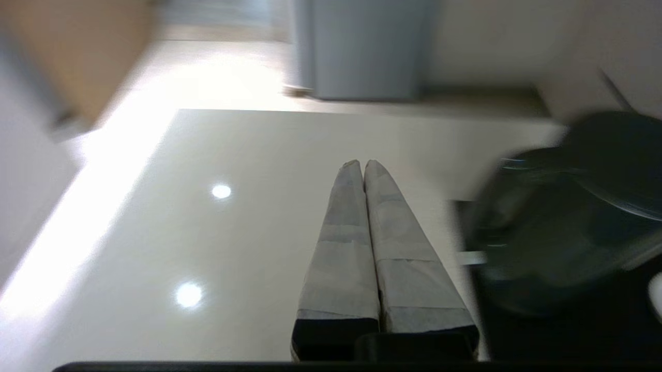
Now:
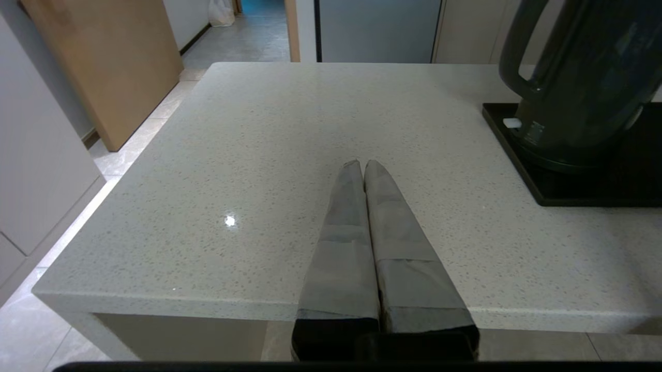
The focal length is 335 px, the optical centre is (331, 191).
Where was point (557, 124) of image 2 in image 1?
[520, 279]
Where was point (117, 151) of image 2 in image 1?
[87, 131]
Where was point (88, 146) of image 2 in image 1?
[52, 131]
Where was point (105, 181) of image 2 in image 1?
[77, 168]
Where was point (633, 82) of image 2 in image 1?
[601, 270]
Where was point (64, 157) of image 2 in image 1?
[26, 151]
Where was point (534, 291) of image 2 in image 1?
out of view
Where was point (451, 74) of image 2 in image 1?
[427, 135]
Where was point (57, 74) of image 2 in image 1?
[3, 53]
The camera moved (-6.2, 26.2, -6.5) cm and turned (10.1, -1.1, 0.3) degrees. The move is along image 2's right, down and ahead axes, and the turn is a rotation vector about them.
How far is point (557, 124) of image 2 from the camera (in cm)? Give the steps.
In image 1: (520, 279)
Lens distortion: small
With the camera's turn undone = (520, 279) rotated by (-10.1, 1.1, -0.3) degrees = (542, 346)
Shift in y = 346 − 124 = 222 px
Pixels from centre = 346 − 191 = 155 px
Depth = (focal length × move down − pixels from centre × move ahead) ÷ shift = (335 × 26.2 − 155 × (-6.5)) ÷ 222 = (8777 − (-1007.5)) ÷ 222 = 9784.5 ÷ 222 = 44.1 cm
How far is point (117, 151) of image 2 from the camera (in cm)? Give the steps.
In image 1: (87, 131)
Lens distortion: small
With the camera's turn undone = (87, 131) rotated by (-10.1, 1.1, -0.3) degrees = (100, 192)
Shift in y = 192 − 151 = 41 px
Pixels from centre = 192 − 191 = 1 px
Depth = (focal length × move down − pixels from centre × move ahead) ÷ shift = (335 × 26.2 − 1 × (-6.5)) ÷ 41 = (8777 − (-6.5)) ÷ 41 = 8783.5 ÷ 41 = 214.2 cm
